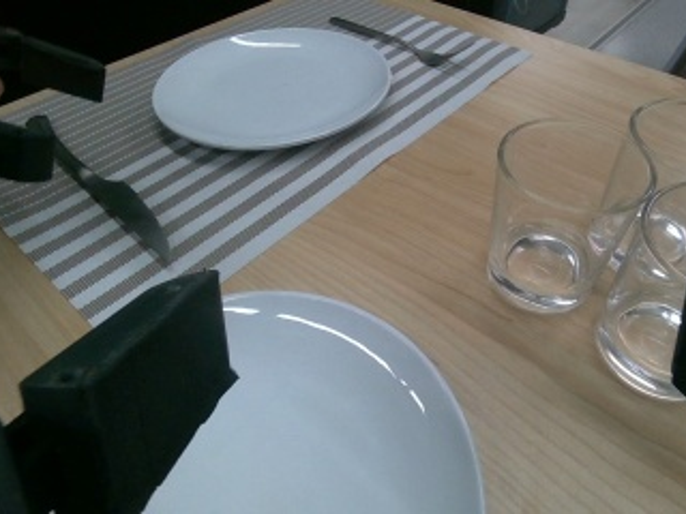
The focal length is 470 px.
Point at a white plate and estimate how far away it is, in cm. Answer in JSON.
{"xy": [271, 88], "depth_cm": 41.7}
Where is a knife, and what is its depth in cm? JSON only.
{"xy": [112, 193], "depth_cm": 32.2}
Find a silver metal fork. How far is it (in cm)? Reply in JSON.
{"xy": [436, 58], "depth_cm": 46.1}
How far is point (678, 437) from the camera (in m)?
0.218
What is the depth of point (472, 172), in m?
0.348
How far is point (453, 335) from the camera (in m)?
0.255
